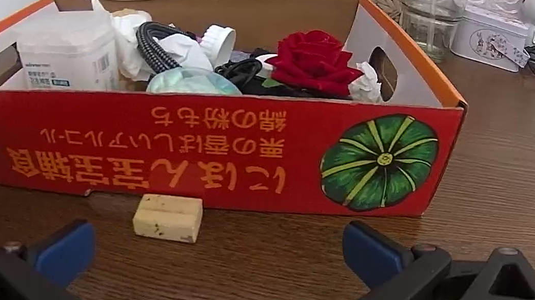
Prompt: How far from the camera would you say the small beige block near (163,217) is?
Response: I'd say 18.3 cm.

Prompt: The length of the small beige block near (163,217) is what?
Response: Approximately 3.3 cm.

